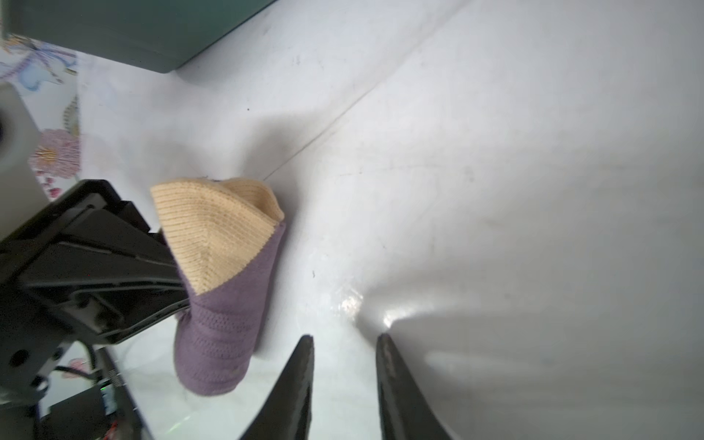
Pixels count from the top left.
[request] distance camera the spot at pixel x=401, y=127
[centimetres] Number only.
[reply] 8.6
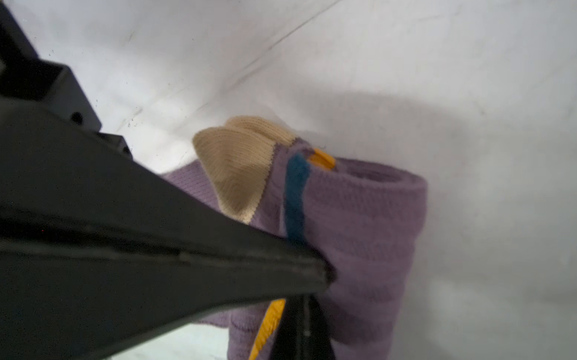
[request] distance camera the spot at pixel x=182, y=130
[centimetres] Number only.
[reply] 15.3
